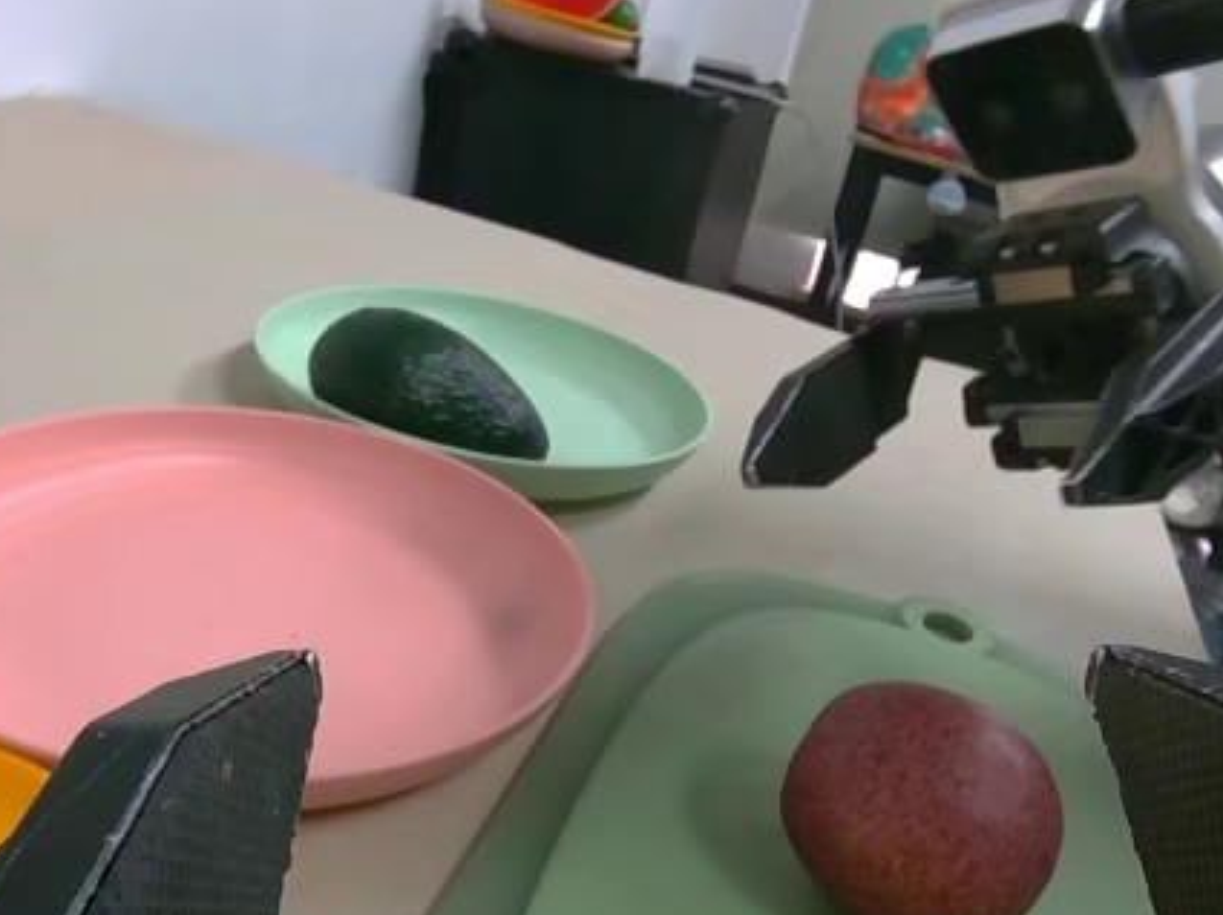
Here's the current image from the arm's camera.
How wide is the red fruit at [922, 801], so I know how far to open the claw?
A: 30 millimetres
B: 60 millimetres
B: 60 millimetres
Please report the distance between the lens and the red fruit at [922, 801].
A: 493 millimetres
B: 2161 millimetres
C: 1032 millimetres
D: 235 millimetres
D: 235 millimetres
